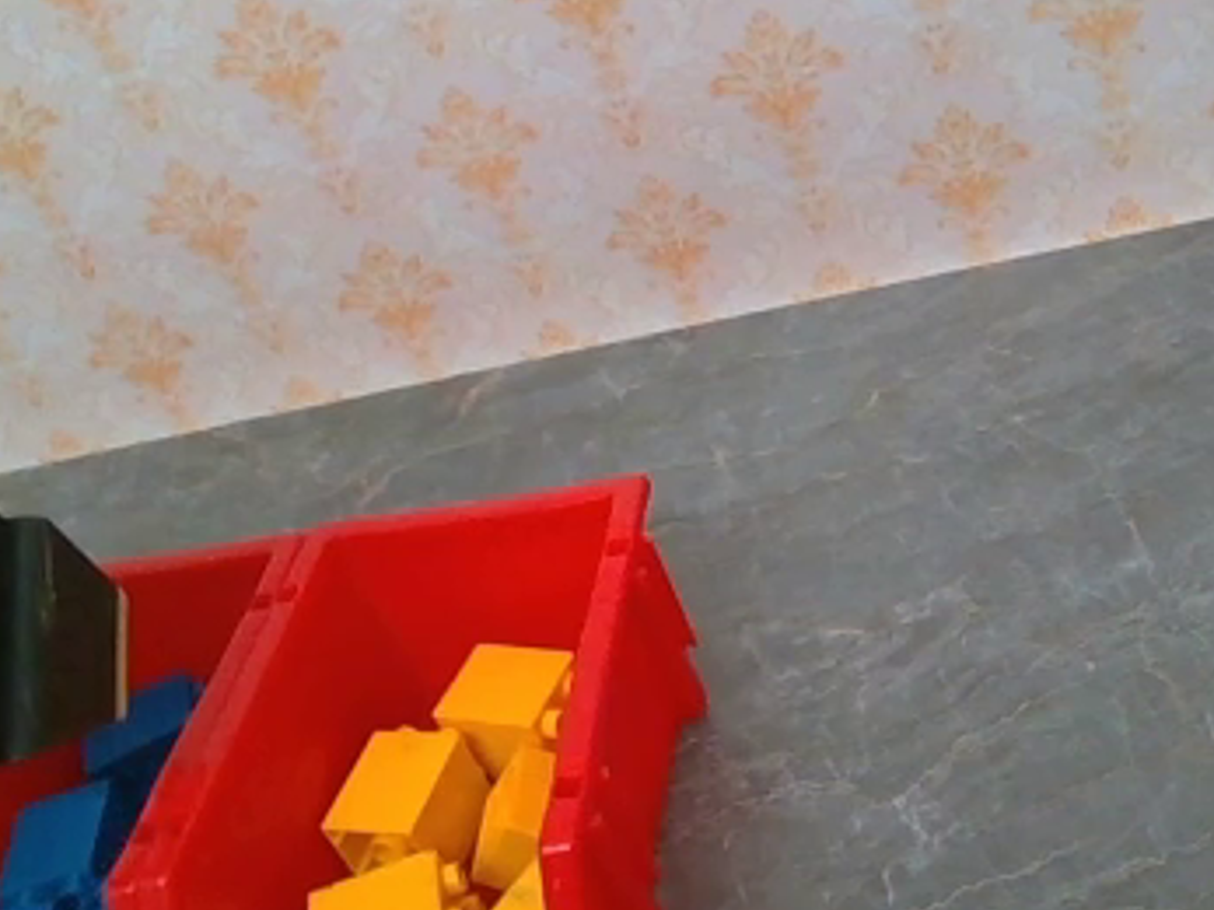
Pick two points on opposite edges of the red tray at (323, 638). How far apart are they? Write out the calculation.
Actual size ~ 13.9 cm
Edges: (145, 820), (662, 791)
Size in pixels = sqrt((662 - 145)**2 + (820 - 791)**2) = 518 px
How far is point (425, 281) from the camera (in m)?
0.67
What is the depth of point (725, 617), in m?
0.49
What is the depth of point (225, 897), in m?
0.36
